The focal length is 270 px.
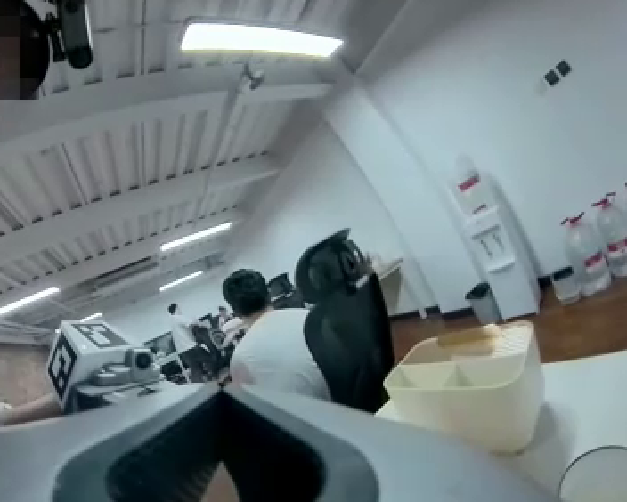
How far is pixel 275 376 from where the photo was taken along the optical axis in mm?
851

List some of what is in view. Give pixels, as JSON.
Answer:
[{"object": "container", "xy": [469, 387]}]

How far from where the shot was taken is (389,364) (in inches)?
37.67

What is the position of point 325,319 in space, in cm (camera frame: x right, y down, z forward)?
(4.0, 21.2, 83.9)

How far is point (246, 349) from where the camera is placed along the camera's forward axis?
927 mm

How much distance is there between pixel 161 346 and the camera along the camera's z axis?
4033mm

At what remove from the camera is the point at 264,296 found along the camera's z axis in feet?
3.88

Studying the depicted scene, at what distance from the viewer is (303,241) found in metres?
4.18

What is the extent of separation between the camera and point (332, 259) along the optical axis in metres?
0.91

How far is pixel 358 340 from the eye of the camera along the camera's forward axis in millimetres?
883

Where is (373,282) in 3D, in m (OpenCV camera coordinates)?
(0.216, 0.110, 0.993)
